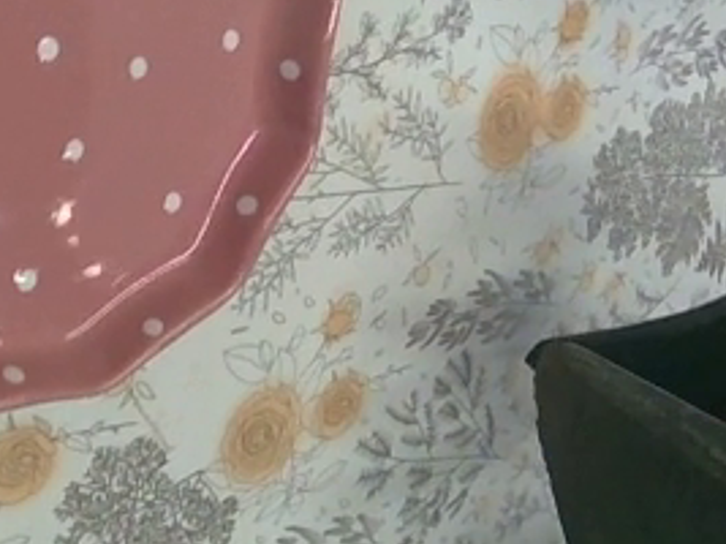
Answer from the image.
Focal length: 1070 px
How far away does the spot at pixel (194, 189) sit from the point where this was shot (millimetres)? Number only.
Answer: 318
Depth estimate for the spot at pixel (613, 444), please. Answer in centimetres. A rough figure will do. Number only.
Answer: 13
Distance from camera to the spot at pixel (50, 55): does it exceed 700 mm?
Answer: Nope.
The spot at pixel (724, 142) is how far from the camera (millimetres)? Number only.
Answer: 619
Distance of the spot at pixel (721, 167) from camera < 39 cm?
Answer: Nope.
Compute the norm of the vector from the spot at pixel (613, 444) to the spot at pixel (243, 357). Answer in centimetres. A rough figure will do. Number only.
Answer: 27
